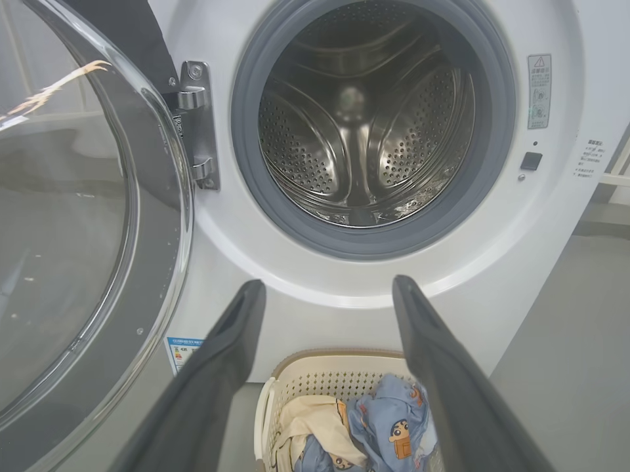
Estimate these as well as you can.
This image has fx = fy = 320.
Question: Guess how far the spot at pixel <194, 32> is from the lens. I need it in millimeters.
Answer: ~305 millimeters

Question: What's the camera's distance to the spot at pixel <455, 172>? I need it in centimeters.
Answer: ~41.9 centimeters

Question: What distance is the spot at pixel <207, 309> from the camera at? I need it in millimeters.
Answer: ~476 millimeters

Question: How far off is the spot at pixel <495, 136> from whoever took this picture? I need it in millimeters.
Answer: ~356 millimeters

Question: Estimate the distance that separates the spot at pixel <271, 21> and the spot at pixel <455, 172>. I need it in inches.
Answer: ~11.1 inches

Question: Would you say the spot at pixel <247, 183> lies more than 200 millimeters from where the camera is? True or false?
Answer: True

